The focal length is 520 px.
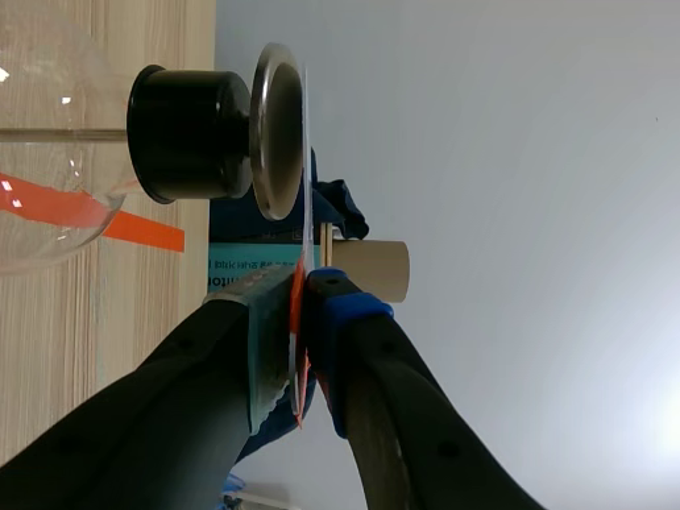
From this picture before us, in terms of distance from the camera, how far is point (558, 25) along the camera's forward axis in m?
0.943

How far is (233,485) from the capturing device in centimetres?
196.0

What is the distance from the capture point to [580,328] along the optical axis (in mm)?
1320

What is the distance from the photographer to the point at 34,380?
0.879 feet

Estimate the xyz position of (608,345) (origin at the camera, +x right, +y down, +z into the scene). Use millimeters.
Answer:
(717, 243, 1346)

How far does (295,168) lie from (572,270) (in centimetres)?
120.4

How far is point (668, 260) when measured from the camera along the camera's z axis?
3.851 ft

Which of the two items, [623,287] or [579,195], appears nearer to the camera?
[579,195]

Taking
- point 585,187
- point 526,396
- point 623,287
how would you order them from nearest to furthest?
point 585,187, point 623,287, point 526,396

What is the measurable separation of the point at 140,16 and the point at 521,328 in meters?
1.203

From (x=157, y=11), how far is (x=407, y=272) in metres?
0.380

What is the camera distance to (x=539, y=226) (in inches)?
45.64

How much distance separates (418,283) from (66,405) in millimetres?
1052

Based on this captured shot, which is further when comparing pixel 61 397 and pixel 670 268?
pixel 670 268

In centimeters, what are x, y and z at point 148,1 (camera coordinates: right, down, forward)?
(-14.5, -19.1, 39.5)

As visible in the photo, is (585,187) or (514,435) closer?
(585,187)

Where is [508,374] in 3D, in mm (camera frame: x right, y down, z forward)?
(485, 347, 1464)

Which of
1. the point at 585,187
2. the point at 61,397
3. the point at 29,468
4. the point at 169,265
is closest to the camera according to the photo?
the point at 29,468

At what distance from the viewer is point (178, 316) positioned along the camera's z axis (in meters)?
0.450

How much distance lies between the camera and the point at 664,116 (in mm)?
1004

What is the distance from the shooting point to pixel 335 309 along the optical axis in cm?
10.4

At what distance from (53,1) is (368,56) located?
0.786m

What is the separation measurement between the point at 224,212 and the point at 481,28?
0.666 metres
